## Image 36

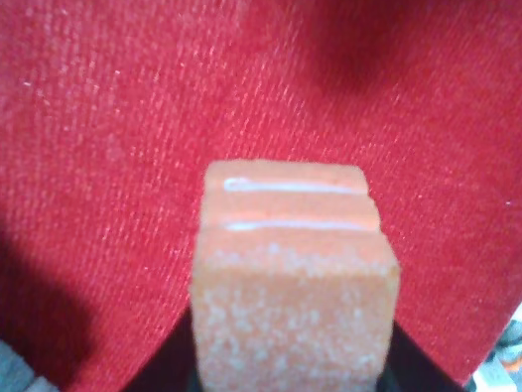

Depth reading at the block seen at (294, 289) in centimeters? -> 7.9cm
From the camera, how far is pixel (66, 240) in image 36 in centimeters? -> 21.9cm
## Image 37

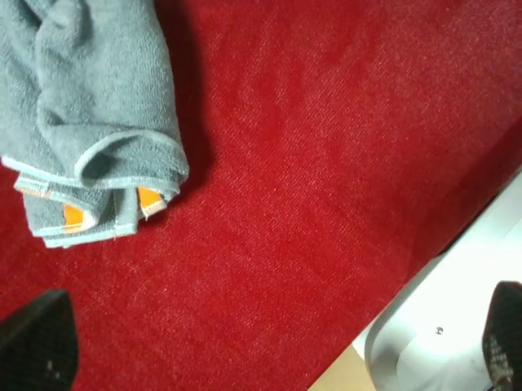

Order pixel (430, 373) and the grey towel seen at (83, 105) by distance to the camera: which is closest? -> The grey towel seen at (83, 105)
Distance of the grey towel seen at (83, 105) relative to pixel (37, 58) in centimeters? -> 3.9cm
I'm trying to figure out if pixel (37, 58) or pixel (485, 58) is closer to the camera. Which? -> Pixel (37, 58)
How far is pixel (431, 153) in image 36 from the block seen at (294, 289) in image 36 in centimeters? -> 15.1cm
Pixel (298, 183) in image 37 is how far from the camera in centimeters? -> 39.4cm
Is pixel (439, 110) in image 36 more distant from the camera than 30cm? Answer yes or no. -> No
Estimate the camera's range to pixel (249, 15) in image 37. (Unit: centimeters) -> 39.5cm
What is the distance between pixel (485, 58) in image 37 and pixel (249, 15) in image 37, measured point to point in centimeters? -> 18.6cm
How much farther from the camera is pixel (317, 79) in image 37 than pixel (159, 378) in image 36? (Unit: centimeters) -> 31.4cm
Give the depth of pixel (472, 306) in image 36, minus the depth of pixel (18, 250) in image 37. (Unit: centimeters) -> -13.9cm
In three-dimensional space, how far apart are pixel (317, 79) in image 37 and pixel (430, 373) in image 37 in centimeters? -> 35.3cm
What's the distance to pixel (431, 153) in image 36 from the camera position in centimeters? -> 21.6cm
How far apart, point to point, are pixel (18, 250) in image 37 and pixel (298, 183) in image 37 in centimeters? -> 23.0cm
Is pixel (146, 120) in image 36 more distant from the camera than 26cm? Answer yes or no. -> No
